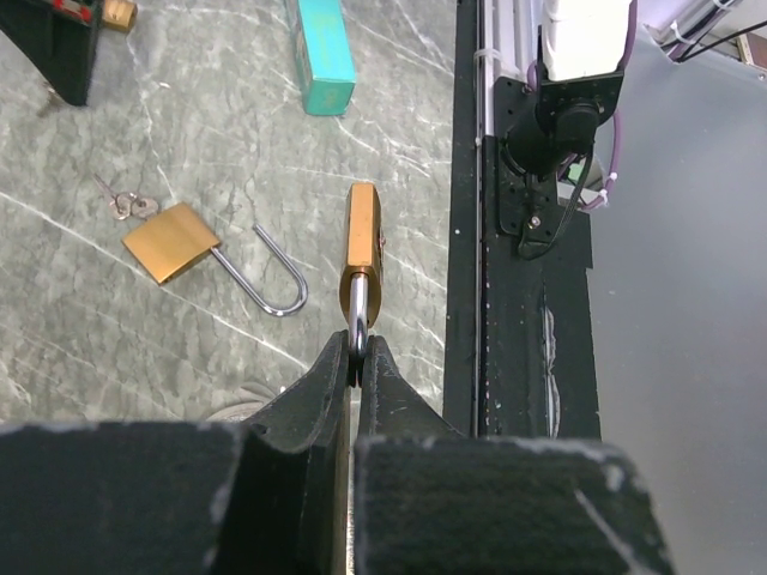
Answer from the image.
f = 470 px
Q1. How wide is the brass padlock @ (x=363, y=262) from the gripper's point of view? [cm]
A1. 1.1

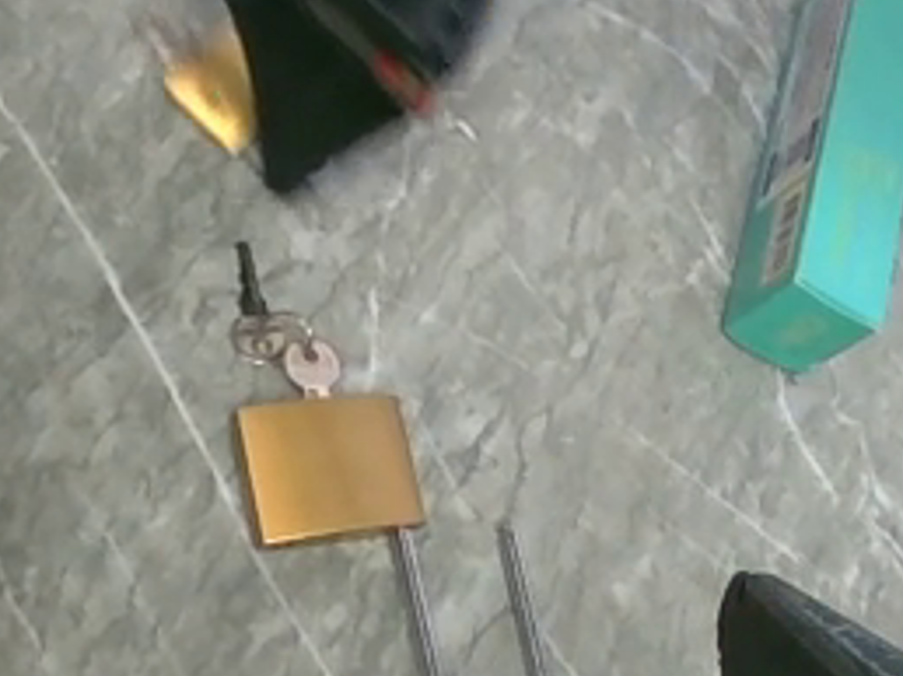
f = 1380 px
Q2. How wide is the padlock @ (x=330, y=460) from the gripper's point of view? [cm]
A2. 5.5

